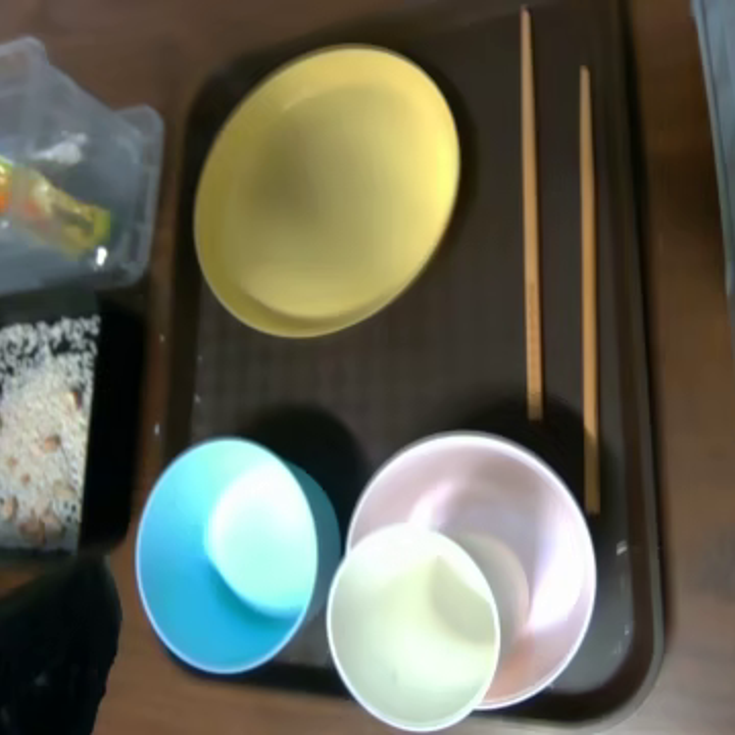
offset fingertips→the chopstick located at (525, 43), gripper frame, all three axes
(Unit: mm) -> right: 52, up: 81, forward: 350
